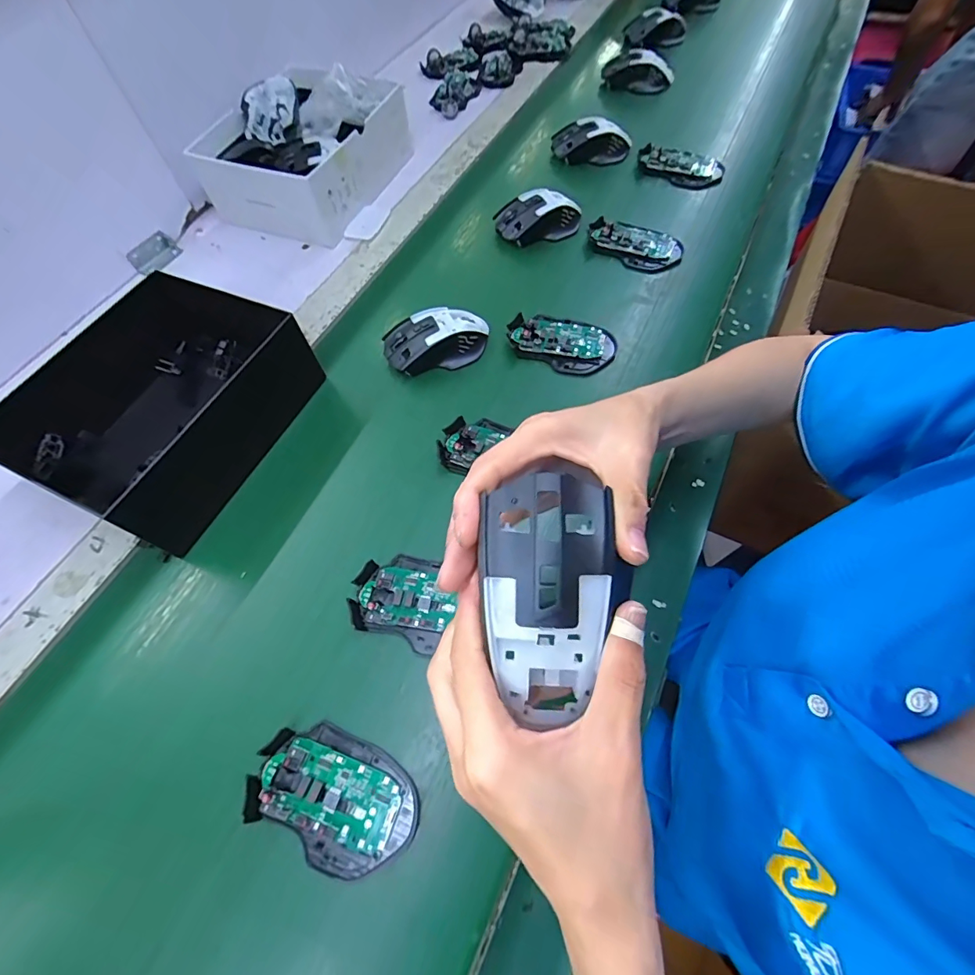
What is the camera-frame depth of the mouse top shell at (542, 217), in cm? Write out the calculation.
Opposite edges: (494, 223), (580, 208)
Actual size across the line of sight ~ 10.9 cm
Size in the image = sqrt((580 - 494)**2 + (223 - 208)**2) = 87 px
Focal length ~ 460 px
Distance from the camera = focal length * actual size / size in the image = 460 * 10.9 / 87 = 57.6 cm
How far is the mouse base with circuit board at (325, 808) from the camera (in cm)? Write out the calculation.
Opposite edges: (260, 748), (406, 846)
Actual size across the line of sight ~ 12.0 cm
Size in the image = sqrt((406 - 260)**2 + (846 - 748)**2) = 176 px
Distance from the camera = focal length * actual size / size in the image = 460 * 12.0 / 176 = 31.4 cm
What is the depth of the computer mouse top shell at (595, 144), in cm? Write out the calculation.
Opposite edges: (551, 139), (631, 142)
Actual size across the line of sight ~ 11.0 cm
Size in the image = sqrt((631 - 551)**2 + (142 - 139)**2) = 80 px
Distance from the camera = focal length * actual size / size in the image = 460 * 11.0 / 80 = 63.2 cm
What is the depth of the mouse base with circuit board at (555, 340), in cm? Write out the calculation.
Opposite edges: (506, 335), (616, 355)
Actual size across the line of sight ~ 11.9 cm
Size in the image = sqrt((616 - 506)**2 + (355 - 335)**2) = 112 px
Distance from the camera = focal length * actual size / size in the image = 460 * 11.9 / 112 = 48.9 cm
